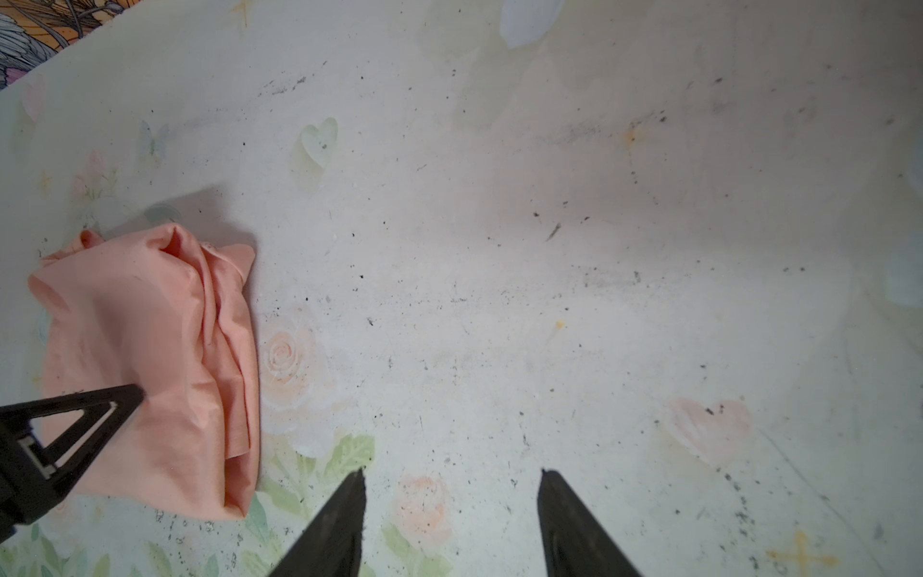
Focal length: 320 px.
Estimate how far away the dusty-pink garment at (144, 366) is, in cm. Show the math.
Real size: about 21.5 cm
Endpoints: (140, 232), (149, 504)
Size in pixels = sqrt((149 - 140)^2 + (504 - 232)^2) = 272 px
Distance = focal length * real size / size in pixels = 320 * 21.5 / 272 = 25.3 cm
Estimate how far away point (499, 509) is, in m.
0.20
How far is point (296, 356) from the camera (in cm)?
25.3
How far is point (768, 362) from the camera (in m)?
0.16
